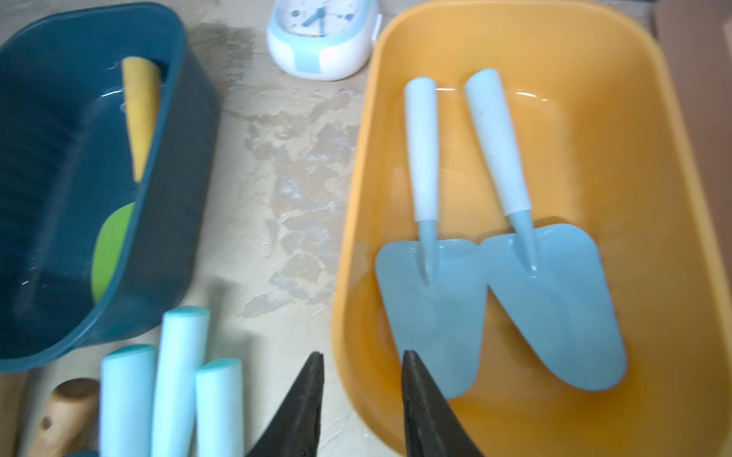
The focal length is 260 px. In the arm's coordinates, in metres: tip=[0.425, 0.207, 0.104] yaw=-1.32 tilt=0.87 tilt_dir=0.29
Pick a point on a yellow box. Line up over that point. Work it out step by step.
Yellow box: pixel (654, 237)
Going straight down, the gripper lands at: (366, 367)
Offset right in the picture ≈ 0.152 m
Offset up in the picture ≈ 0.057 m
Picture right, in the arm's axes = (cos(yaw), sin(yaw)) = (cos(-1.32), sin(-1.32)) = (0.248, -0.969)
Picture up, in the arm's axes = (-sin(yaw), cos(yaw)) = (0.969, 0.248)
Move = offset right × picture right + offset up × picture up = 0.152 × (0.248, -0.969) + 0.057 × (0.969, 0.248) = (0.093, -0.133) m
New position = tip + move = (0.425, 0.207) + (0.093, -0.133) = (0.518, 0.074) m
Length of the move = √(0.093² + (-0.133)²) = 0.162 m
Lined up to begin with (within 0.02 m)? 0.162 ≥ 0.02, so no
